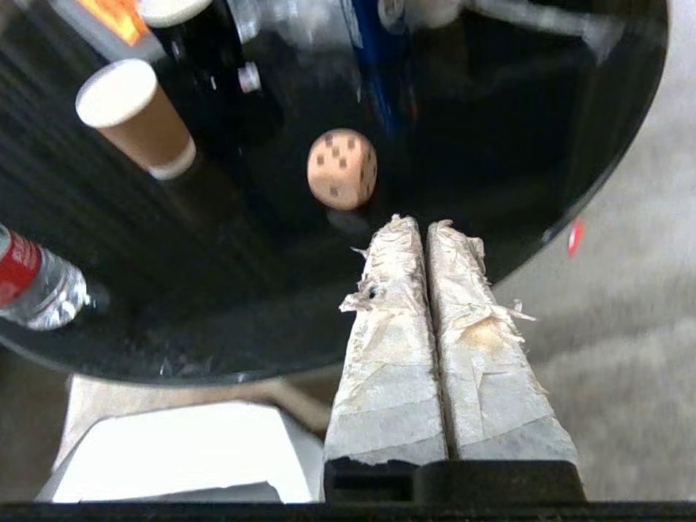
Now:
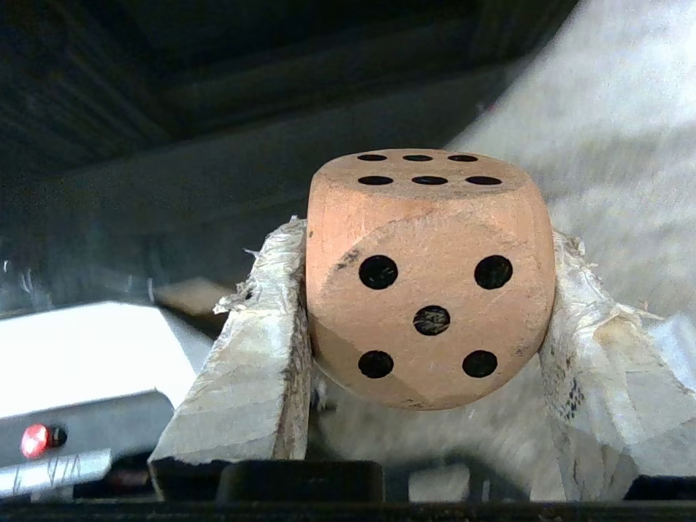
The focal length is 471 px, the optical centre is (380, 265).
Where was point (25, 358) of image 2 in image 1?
[169, 444]
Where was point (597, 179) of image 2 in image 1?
[687, 312]
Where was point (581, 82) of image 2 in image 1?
[659, 224]
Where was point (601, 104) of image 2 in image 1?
[682, 242]
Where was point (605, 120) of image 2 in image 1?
[689, 256]
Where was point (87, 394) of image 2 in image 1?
[211, 481]
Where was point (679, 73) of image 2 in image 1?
out of view
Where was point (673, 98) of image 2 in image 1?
out of view
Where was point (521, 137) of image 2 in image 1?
[604, 273]
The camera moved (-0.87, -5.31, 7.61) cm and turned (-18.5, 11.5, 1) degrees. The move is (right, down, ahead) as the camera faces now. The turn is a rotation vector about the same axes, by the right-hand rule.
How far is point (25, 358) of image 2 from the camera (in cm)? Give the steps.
In image 1: (169, 444)
Lens distortion: small
With the camera's turn undone = (169, 444) rotated by (18.5, -11.5, -1) degrees = (65, 299)
Shift in y = 299 − 358 = -59 px
Pixels from centre = 299 − 265 = 34 px
Depth = (focal length × move down − pixels from centre × move ahead) ÷ shift = (471 × (-5.31) − 34 × 7.61) ÷ (-59) = (-2501.01 − 258.74) ÷ (-59) = -2759.75 ÷ (-59) = 46.8 cm
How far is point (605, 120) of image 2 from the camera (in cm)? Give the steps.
In image 1: (689, 256)
Lens distortion: small
With the camera's turn undone = (689, 256) rotated by (18.5, -11.5, -1) degrees = (580, 102)
Shift in x = 580 − 605 = -25 px
Pixels from centre = 580 − 380 = 200 px
Depth = (focal length × move right − pixels from centre × move ahead) ÷ shift = (471 × (-0.87) − 200 × 7.61) ÷ (-25) = (-409.77 − 1522) ÷ (-25) = -1931.77 ÷ (-25) = 77.3 cm
